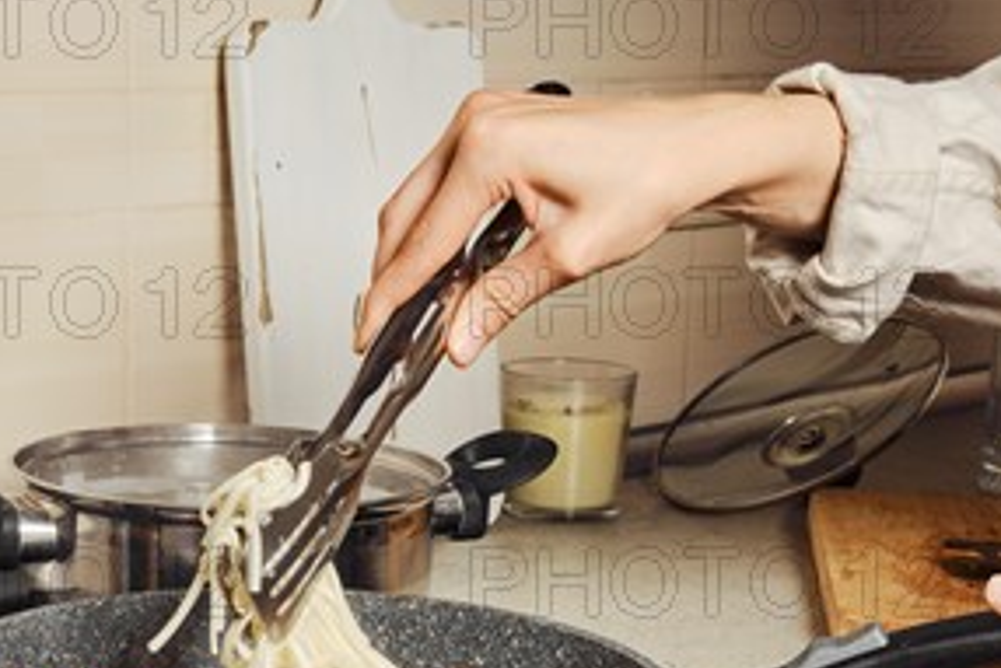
Of the stainless steel saucepan and the saucepan lid, the one with the larger depth is the saucepan lid.
From the lens, the clear drinking glass near (572, 428) is about 7 ft away.
The metal tongs has a depth from the camera of 5 ft.
